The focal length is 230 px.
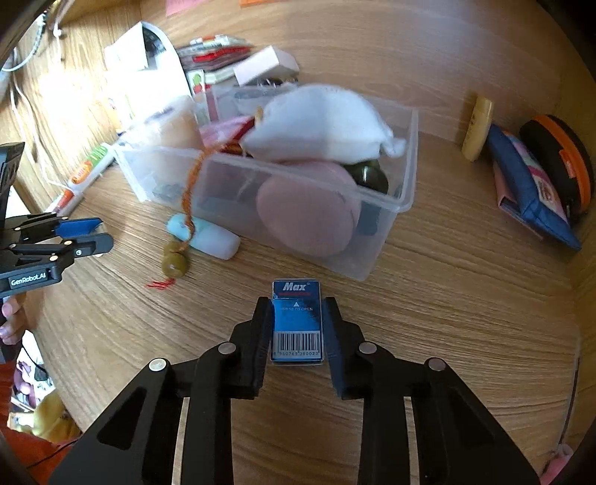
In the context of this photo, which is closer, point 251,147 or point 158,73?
point 251,147

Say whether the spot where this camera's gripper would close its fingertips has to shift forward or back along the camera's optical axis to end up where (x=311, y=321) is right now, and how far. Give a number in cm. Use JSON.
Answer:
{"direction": "back", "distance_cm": 2.1}

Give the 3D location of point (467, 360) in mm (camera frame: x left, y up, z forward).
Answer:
(-111, -72, 103)

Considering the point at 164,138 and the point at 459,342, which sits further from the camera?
the point at 164,138

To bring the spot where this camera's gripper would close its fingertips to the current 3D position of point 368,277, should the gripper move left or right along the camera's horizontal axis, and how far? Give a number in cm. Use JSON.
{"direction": "right", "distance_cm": 4.8}

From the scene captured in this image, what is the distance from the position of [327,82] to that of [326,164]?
282mm

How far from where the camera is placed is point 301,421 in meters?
0.096

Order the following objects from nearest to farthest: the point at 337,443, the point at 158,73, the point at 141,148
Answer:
the point at 337,443 → the point at 141,148 → the point at 158,73

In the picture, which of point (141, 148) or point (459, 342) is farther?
point (141, 148)

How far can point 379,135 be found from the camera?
4.27 inches

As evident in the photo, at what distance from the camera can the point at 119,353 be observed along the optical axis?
0.116 meters

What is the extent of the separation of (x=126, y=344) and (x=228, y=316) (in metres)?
0.085

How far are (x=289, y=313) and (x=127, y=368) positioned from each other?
0.402 feet

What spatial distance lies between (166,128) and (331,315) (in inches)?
6.68

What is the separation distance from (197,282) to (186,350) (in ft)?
0.165

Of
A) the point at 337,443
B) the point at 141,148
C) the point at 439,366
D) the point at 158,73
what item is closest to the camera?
the point at 439,366

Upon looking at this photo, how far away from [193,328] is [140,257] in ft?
0.296

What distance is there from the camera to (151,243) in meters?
0.179

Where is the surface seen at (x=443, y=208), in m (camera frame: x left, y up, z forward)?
(-0.143, 0.037, 0.185)

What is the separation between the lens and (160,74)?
22.0cm

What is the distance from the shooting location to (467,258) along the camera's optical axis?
15.0 cm

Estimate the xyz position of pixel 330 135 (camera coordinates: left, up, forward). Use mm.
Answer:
(-18, 57, 107)

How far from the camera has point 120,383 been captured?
102 millimetres

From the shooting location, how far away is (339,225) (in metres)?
0.114

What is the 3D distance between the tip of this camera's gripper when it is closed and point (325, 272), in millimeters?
36

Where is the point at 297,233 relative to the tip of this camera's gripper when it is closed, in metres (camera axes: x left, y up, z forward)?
(-0.001, 0.045, 0.008)

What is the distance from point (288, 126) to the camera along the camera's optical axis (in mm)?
105
